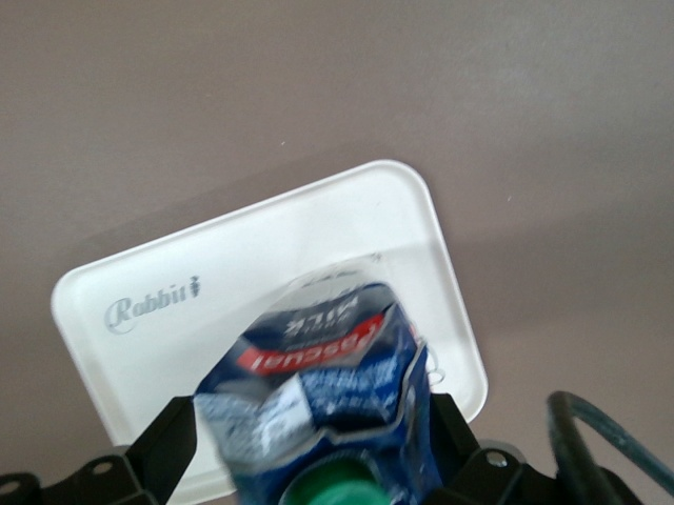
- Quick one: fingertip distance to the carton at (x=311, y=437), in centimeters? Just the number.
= 4.8
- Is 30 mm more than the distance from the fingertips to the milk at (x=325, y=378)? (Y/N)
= N
